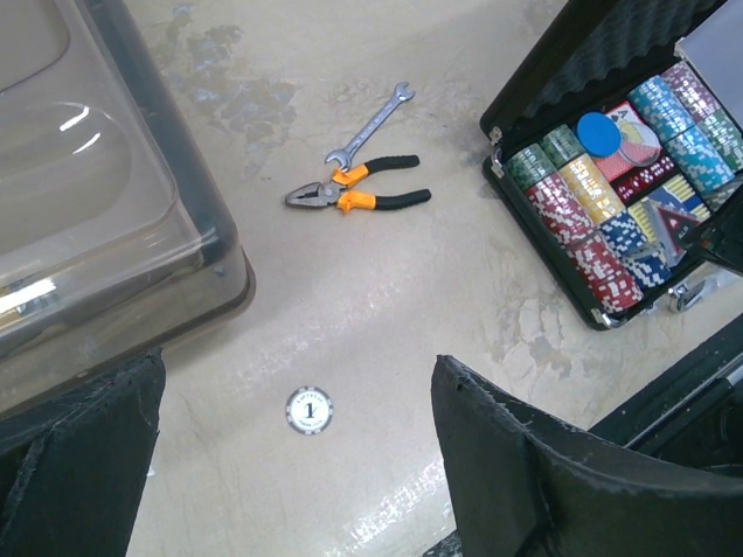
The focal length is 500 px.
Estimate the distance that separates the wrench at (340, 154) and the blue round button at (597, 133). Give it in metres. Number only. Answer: 0.27
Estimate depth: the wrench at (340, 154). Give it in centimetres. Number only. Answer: 49
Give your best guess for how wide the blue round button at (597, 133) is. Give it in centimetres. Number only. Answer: 5
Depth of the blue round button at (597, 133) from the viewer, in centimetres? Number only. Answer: 51
